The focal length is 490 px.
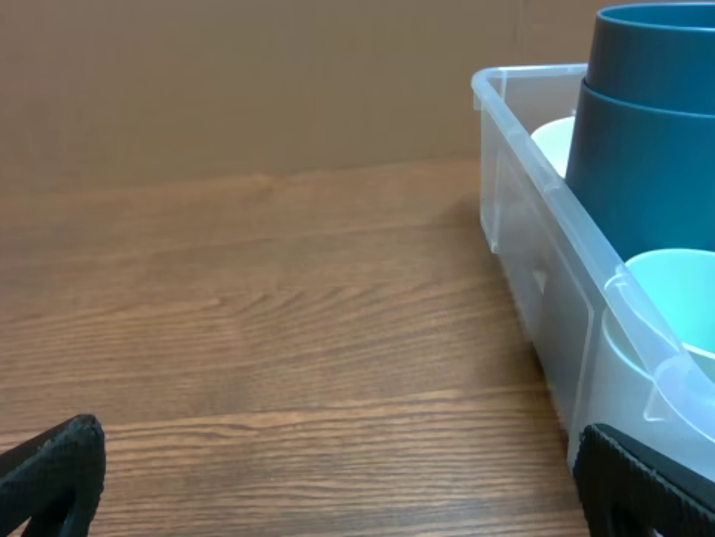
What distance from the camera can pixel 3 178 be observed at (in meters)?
0.580

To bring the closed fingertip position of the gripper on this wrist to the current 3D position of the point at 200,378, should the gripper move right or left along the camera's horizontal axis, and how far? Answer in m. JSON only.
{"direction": "left", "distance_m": 0.105}

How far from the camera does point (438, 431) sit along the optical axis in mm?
287

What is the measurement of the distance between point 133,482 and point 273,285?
0.189 m

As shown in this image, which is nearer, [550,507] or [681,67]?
[681,67]

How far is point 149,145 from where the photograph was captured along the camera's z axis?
0.575 m

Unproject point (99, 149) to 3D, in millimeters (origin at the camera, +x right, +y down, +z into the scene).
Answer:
(-311, -142, 571)

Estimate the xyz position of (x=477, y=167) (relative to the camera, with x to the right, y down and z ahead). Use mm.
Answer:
(145, -122, 593)

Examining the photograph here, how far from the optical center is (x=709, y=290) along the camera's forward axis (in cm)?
22.8

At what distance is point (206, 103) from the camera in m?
0.555

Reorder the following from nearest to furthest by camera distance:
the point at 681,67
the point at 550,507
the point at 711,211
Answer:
1. the point at 681,67
2. the point at 711,211
3. the point at 550,507

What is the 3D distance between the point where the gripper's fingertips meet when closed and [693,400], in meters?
0.105

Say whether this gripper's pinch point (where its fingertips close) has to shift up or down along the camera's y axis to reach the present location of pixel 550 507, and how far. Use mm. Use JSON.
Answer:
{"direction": "down", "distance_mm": 88}

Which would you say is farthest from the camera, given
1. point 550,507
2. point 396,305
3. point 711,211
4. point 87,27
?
point 87,27

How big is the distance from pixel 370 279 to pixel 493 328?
111 mm

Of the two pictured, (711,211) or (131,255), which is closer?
(711,211)

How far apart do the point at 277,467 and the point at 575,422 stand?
0.540 feet

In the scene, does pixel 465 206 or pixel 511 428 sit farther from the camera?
pixel 465 206

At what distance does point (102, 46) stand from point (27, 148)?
161mm

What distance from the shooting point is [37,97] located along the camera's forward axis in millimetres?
531

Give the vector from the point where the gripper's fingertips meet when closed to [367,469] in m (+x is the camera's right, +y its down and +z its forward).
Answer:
(0.009, 0.077, 0.173)

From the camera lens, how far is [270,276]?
425 millimetres

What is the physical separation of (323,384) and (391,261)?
5.95 inches

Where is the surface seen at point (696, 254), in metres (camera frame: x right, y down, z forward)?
(0.155, -0.006, 0.224)

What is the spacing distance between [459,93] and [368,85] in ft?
0.359

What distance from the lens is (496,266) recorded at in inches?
16.62

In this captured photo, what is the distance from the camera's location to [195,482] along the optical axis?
0.265 m
